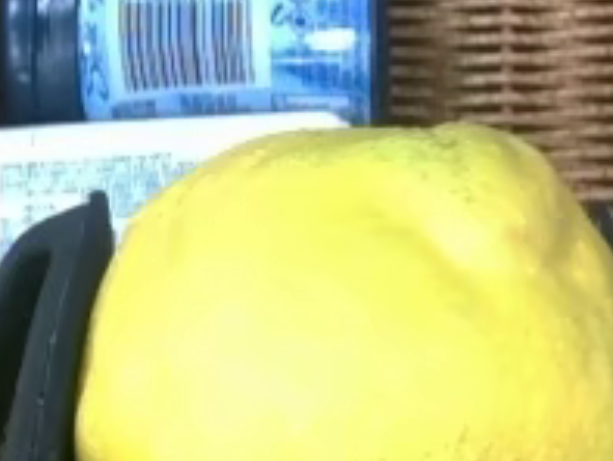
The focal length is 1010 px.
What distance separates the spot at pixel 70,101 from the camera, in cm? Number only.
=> 21.0
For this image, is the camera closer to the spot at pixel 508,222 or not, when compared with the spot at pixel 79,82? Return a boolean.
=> true
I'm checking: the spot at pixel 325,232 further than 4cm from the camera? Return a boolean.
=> true
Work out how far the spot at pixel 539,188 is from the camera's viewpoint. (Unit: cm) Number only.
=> 10.6
